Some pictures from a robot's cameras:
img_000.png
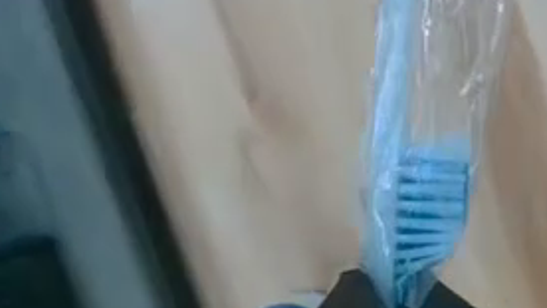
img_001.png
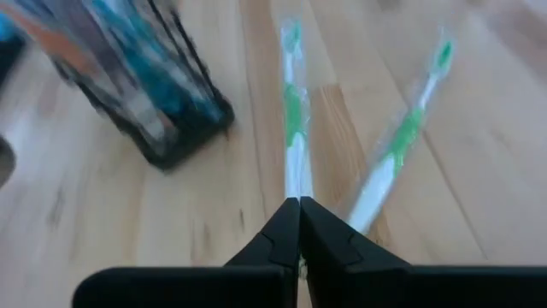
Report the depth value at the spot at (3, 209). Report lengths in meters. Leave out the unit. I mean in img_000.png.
3.070
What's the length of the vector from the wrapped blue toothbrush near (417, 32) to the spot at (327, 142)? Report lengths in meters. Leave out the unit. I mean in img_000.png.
0.163
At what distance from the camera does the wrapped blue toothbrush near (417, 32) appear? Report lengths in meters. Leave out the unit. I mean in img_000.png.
0.094
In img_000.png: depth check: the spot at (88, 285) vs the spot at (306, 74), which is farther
spot at (88, 285)
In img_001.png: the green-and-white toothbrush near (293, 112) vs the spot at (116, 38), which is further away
green-and-white toothbrush near (293, 112)
